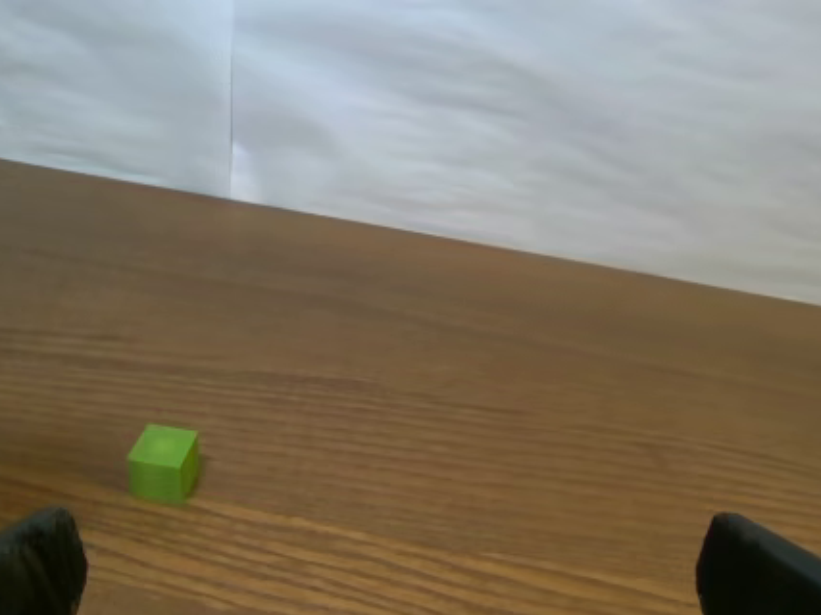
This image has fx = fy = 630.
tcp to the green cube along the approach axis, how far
6.9 inches.

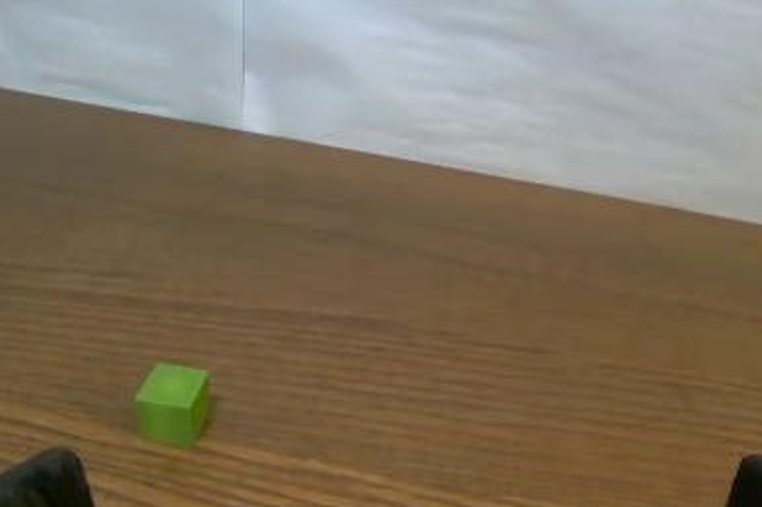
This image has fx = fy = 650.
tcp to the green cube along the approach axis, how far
6.6 inches.

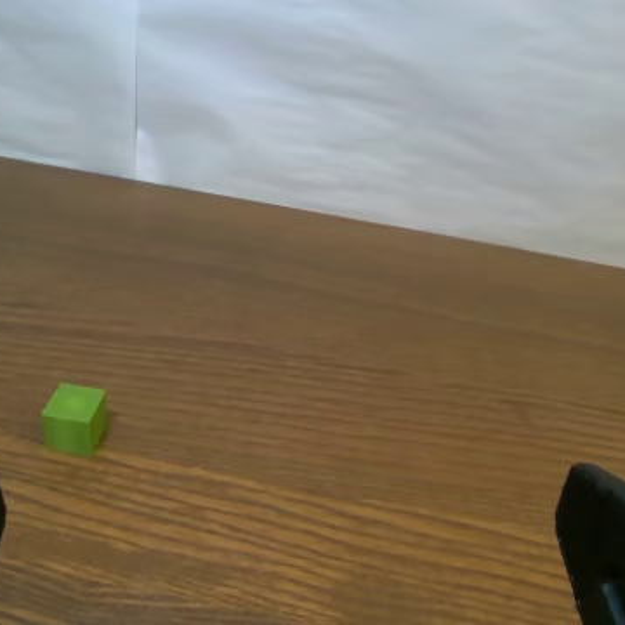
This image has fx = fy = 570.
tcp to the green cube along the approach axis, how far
6.7 inches.

